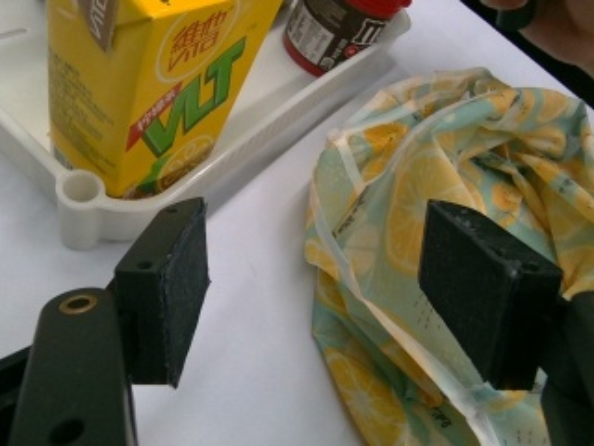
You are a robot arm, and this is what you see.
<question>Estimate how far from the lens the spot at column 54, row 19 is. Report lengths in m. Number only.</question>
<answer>0.115</answer>
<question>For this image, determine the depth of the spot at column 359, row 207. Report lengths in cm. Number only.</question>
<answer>20.2</answer>
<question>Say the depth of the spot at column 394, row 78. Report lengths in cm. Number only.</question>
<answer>35.7</answer>
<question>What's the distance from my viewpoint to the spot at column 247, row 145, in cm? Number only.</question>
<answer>20.1</answer>
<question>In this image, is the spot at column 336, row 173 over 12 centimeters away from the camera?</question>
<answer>Yes.</answer>
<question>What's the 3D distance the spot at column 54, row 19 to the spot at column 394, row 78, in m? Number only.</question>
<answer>0.296</answer>
